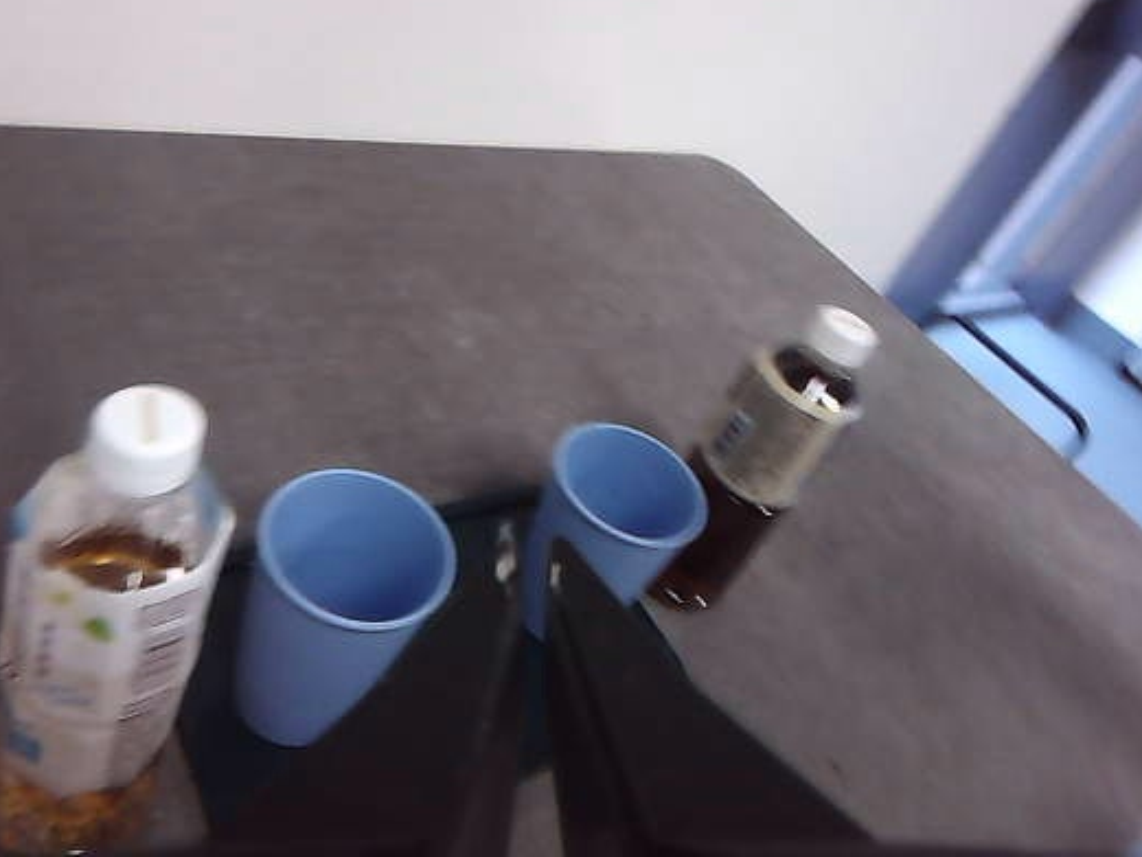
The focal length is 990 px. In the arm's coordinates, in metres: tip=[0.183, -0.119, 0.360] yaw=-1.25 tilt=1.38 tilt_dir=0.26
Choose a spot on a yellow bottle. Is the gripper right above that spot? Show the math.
Yellow bottle: at (101, 619)
Where the gripper would land: below the picture
Offset right in the picture ≈ -0.079 m
Offset up in the picture ≈ 0.124 m
Picture right, in the arm's axes = (cos(yaw), sin(yaw)) = (cos(-1.25), sin(-1.25)) = (0.315, -0.949)
Picture up, in the arm's axes = (-sin(yaw), cos(yaw)) = (0.949, 0.315)
Move = offset right × picture right + offset up × picture up = -0.079 × (0.315, -0.949) + 0.124 × (0.949, 0.315) = (0.093, 0.114) m
New position = tip + move = (0.183, -0.119) + (0.093, 0.114) = (0.276, -0.005) m
Distance to move = √(0.093² + 0.114²) = 0.147 m
Lined up (within 0.02 m)? 0.147 ≥ 0.02, so no
